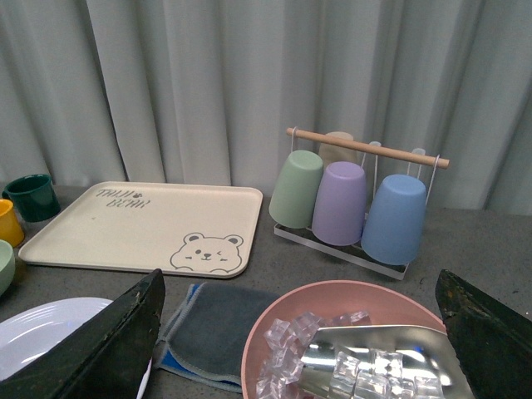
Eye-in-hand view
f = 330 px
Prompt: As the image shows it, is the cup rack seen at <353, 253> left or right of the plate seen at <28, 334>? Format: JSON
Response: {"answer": "right"}

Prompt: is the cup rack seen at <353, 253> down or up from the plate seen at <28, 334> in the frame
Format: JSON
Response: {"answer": "up"}

